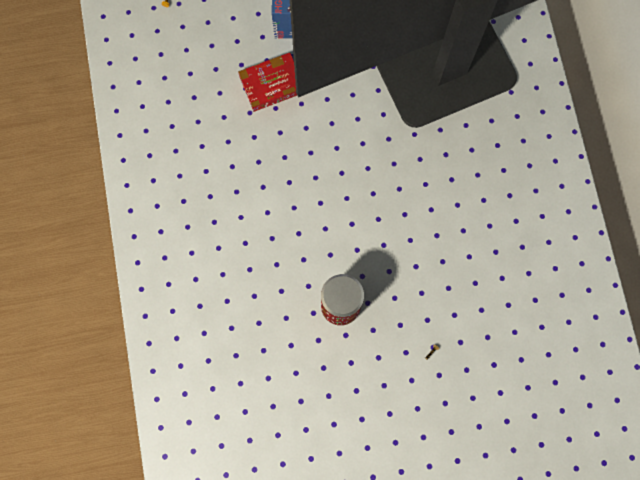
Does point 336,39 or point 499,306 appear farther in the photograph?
point 499,306

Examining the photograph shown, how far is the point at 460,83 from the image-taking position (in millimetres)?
1457

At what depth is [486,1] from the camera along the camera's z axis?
47.07 inches

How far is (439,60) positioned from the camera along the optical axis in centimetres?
139.3

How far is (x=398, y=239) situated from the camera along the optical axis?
1.41 meters

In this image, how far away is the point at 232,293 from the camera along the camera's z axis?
138.7 cm

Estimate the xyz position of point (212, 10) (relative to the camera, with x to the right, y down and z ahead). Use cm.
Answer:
(-19.4, -41.4, 149.8)

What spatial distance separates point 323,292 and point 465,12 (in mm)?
462

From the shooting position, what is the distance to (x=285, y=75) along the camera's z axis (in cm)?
144.5

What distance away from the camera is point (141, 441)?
133.5 cm

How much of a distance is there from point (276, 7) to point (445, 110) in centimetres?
33.9

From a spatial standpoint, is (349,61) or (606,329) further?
(606,329)

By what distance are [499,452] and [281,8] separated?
813 mm

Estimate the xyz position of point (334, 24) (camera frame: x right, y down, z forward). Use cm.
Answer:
(2.0, -29.1, 112.0)

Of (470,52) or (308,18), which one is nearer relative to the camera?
(308,18)

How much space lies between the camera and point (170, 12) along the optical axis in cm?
149.8

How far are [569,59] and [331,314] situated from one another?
0.80m
